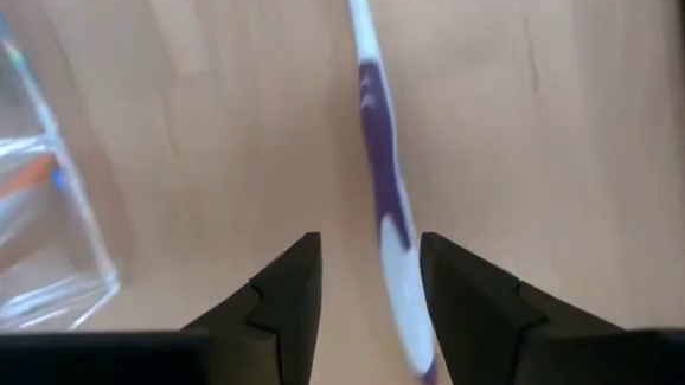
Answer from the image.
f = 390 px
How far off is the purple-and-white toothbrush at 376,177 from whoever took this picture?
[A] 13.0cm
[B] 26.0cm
[A]
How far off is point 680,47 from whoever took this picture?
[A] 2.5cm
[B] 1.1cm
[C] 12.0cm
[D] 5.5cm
[C]
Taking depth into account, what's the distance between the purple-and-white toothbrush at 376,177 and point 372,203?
0.9cm
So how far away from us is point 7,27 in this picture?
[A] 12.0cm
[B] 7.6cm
[A]
